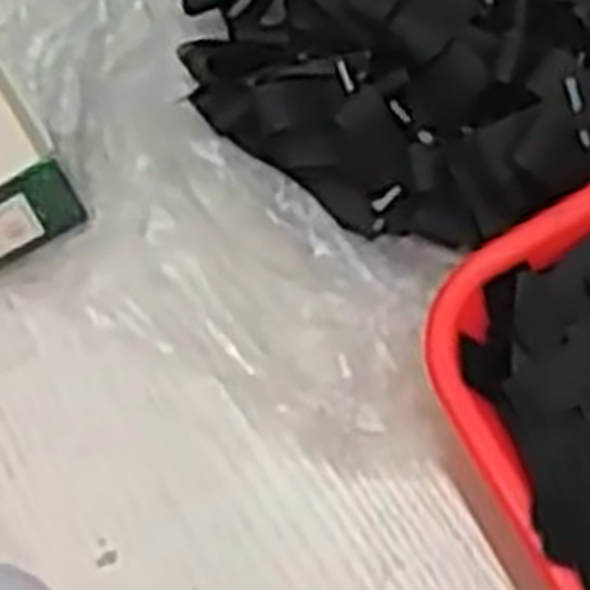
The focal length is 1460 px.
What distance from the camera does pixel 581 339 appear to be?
39.8 centimetres

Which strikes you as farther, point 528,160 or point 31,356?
point 31,356

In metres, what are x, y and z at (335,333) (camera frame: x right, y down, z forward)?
(0.012, 0.011, 0.420)

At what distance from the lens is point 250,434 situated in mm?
423

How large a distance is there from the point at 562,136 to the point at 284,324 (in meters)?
0.095

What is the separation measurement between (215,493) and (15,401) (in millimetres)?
66

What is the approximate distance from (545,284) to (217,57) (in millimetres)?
125

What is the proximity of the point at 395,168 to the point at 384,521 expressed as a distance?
0.333 feet

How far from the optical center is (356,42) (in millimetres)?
443

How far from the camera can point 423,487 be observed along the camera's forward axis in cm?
41.5

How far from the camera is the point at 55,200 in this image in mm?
434

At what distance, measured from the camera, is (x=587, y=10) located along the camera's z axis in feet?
1.392

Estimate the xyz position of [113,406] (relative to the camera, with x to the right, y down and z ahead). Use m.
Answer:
(-0.052, 0.032, 0.430)

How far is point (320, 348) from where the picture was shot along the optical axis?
0.421 meters

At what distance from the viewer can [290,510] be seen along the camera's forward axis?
1.365ft

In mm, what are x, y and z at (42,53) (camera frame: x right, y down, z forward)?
(-81, -78, 477)

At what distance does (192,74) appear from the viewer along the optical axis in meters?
0.446

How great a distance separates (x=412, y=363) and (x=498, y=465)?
0.042 meters

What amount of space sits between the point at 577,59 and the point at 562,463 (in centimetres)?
11.7
